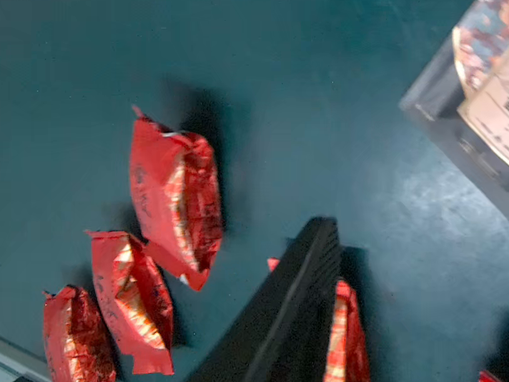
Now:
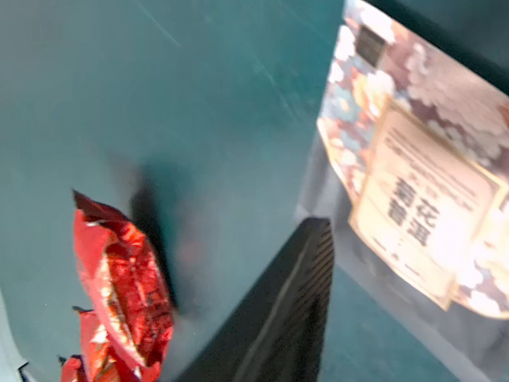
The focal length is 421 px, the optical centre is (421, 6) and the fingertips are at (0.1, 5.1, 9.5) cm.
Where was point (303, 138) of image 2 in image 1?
[419, 59]
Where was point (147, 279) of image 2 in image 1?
[207, 192]
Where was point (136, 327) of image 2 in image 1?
[195, 234]
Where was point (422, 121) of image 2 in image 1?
out of view
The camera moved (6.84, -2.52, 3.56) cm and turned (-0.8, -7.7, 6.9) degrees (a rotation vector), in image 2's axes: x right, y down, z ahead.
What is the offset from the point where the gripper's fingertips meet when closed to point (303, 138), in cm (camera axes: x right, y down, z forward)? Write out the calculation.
Match in image 1: (419, 59)
Lens distortion: small
With the camera's turn undone = (419, 59) rotated by (0.8, 7.7, -6.9) degrees = (482, 50)
Disparity in x = 482 − 303 = 179 px
Pixels from centre = 482 − 421 = 61 px
Depth = (focal length × move right − pixels from centre × move ahead) / disparity = (421 × 6.84 − 61 × 3.56) / 179 = (2879.64 − 217.16) / 179 = 2662.48 / 179 = 14.9 cm
Right of the camera ≈ -4.2 cm
Down from the camera ≈ 4.4 cm
Offset = (right, down, depth) − fingertips = (-4.2, 4.4, 14.9) − (0.1, 5.1, 9.5) = (-4.3, -0.7, 5.4) cm
Would closing now pinch that exact spot? no
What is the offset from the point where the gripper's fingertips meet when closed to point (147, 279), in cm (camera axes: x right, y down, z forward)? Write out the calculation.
Match in image 1: (207, 192)
Lens distortion: small
With the camera's turn undone = (207, 192) rotated by (0.8, 7.7, -6.9) degrees = (297, 195)
Disparity in x = 297 − 147 = 150 px
Pixels from centre = 297 − 421 = -124 px
Depth = (focal length × move right − pixels from centre × move ahead) / disparity = (421 × 6.84 − (-124) × 3.56) / 150 = (2879.64 − (-441.44)) / 150 = 3321.08 / 150 = 22.1 cm
Right of the camera ≈ -14.5 cm
Down from the camera ≈ 13.4 cm
Offset = (right, down, depth) − fingertips = (-14.5, 13.4, 22.1) − (0.1, 5.1, 9.5) = (-14.6, 8.3, 12.6) cm
Would closing now pinch that exact spot? no
